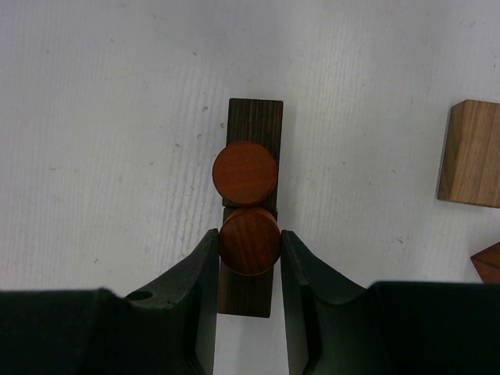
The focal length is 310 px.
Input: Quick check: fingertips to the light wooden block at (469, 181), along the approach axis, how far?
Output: 3.3 centimeters.
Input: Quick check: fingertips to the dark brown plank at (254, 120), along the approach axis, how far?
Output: 5.0 centimeters.
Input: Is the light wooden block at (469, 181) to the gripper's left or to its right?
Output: Right.
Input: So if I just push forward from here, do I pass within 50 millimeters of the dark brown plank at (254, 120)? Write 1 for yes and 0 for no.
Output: 1
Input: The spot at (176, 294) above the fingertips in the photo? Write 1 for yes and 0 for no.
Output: 0.
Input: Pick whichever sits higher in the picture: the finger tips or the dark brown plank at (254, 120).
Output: The dark brown plank at (254, 120).
